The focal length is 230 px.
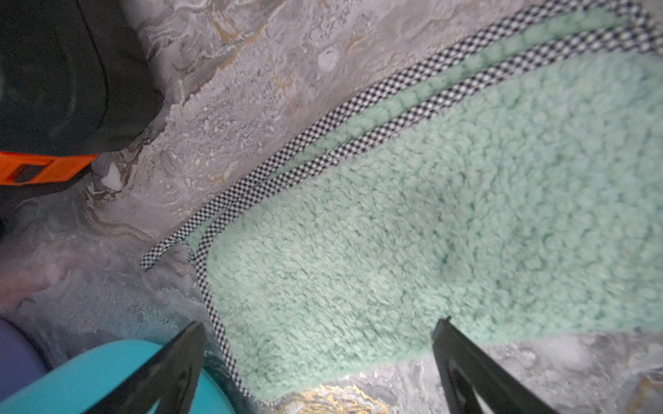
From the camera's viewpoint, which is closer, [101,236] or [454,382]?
[454,382]

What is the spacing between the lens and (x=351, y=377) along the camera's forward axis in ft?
0.453

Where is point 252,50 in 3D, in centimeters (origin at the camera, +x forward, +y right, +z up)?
(12.5, -3.8, 7.7)

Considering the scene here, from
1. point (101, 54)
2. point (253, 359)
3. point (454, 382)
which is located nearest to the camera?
point (454, 382)

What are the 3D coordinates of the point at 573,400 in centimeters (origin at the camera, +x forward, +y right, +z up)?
(10.7, 11.6, -8.5)

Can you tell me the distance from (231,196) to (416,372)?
0.140 m

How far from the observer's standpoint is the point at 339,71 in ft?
0.375

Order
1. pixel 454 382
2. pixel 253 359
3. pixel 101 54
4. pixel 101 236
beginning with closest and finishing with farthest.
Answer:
pixel 454 382, pixel 101 54, pixel 253 359, pixel 101 236

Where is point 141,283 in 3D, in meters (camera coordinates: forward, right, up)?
(0.177, -0.138, -0.057)

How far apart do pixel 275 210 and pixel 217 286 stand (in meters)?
0.066

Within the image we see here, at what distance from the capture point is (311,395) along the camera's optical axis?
0.149 m

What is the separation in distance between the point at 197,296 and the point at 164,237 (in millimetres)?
45

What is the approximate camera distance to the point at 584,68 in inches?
3.47

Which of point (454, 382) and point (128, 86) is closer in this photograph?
point (454, 382)

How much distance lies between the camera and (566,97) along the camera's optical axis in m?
0.091

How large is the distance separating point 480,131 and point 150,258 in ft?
0.712

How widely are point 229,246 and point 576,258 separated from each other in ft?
0.567

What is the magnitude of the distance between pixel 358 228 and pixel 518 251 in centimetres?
7.2

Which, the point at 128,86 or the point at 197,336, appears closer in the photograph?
the point at 197,336

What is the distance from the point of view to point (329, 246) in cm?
12.7

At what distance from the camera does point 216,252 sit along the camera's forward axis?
5.88 inches

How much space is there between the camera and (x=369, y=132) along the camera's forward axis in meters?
0.113

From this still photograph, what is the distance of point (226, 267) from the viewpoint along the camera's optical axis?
14.9 cm
